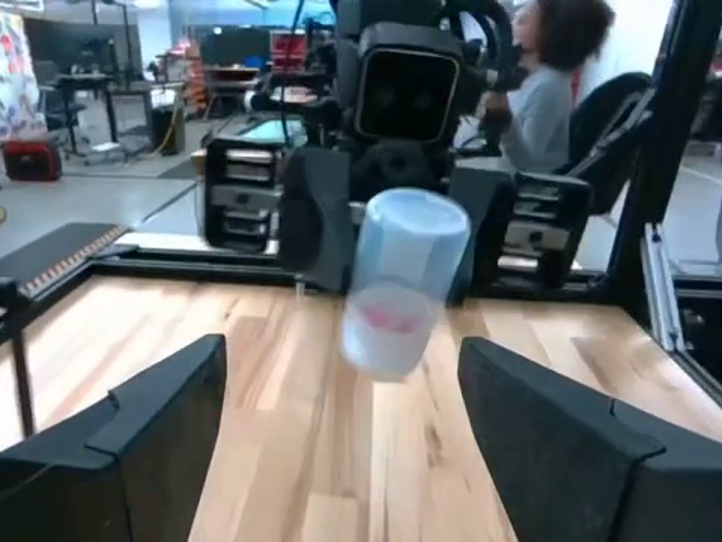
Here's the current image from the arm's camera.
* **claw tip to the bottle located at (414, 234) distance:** 5.9 cm
